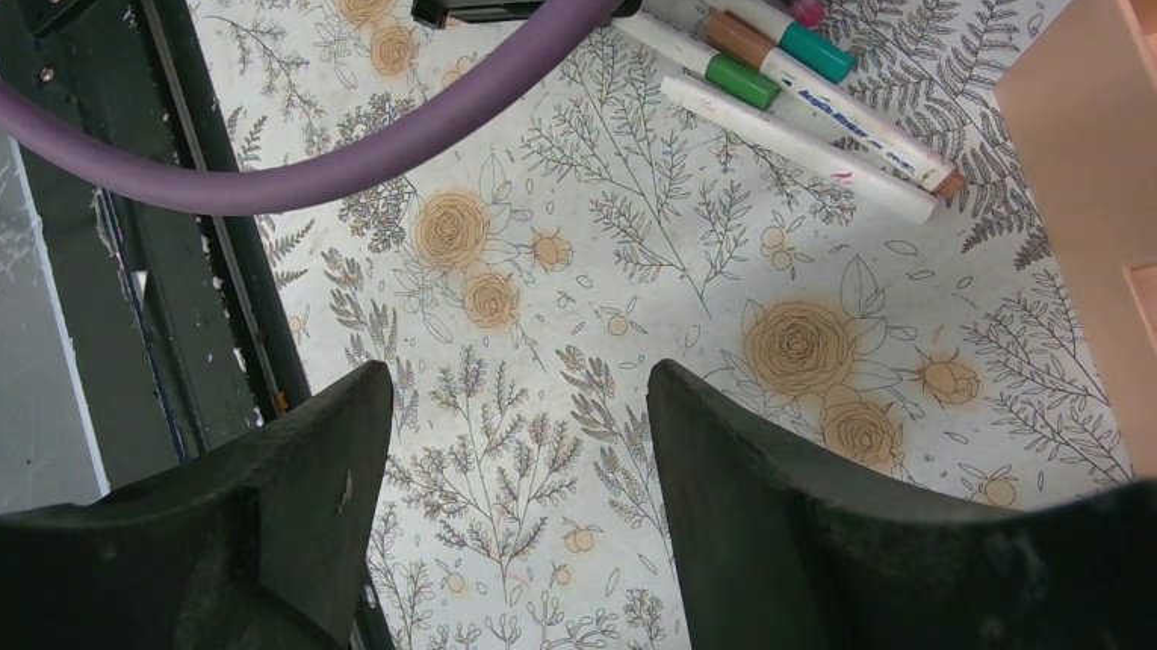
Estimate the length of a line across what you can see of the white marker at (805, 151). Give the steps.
Physical size ≈ 12.3 cm
Endpoints: (662, 82), (933, 212)
Size in pixels = √((933 − 662)² + (212 − 82)²) = 301 px
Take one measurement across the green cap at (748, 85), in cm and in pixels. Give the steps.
Physical size ≈ 3.2 cm
Endpoints: (708, 63), (773, 99)
Size in pixels = √((773 − 708)² + (99 − 63)²) = 74 px
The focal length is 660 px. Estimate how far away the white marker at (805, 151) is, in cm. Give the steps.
Depth = focal length × physical size / size in pixels = 660 × 12.3 / 301 = 27.0 cm
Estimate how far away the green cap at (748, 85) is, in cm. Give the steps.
Depth = focal length × physical size / size in pixels = 660 × 3.2 / 74 = 28.5 cm
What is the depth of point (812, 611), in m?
0.064
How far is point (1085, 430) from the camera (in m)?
0.239
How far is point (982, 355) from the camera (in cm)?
25.2
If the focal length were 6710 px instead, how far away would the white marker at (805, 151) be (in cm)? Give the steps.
Depth = focal length × physical size / size in pixels = 6710 × 12.3 / 301 = 274.2 cm
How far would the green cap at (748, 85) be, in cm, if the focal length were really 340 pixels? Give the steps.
Depth = focal length × physical size / size in pixels = 340 × 3.2 / 74 = 14.7 cm
